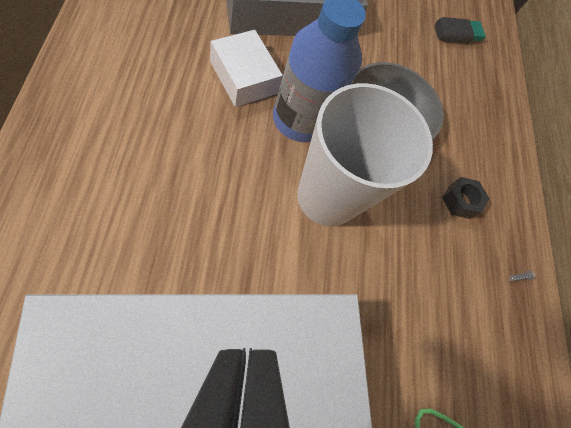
Operator: Which lies at the greater depth: the box @ column 166, row 359 or the cup @ column 365, row 148?
Robot: The cup.
Operator: Compare the depth of the bolt @ column 525, row 275 and the bottle @ column 319, row 65. Which is farther?
Robot: The bolt.
Operator: Let me check the distance from the nut @ column 472, row 195 to the cup @ column 365, row 148. Measure in centimetres.
Robot: 12.9 cm.
Operator: In terms of depth, which comes first from the camera: the nut @ column 472, row 195 or the plug @ column 459, row 30?
Robot: The nut.
Operator: Taking 46 cm as the threshold, is point column 356, row 277 beyond it from the camera? Yes or no?
Robot: No.
Operator: Say which is nearer to the lens: point column 28, row 209 or the block @ column 245, row 67.
Robot: Point column 28, row 209.
Operator: Based on this photo, what's the distance between the bolt @ column 525, row 275 and the block @ column 245, row 67, in centimetres?
Robot: 31.1 cm.
Operator: I'd like to know the distance between point column 121, row 208 and the bottle @ column 319, row 65. Measure in centimetres.
Robot: 18.9 cm.
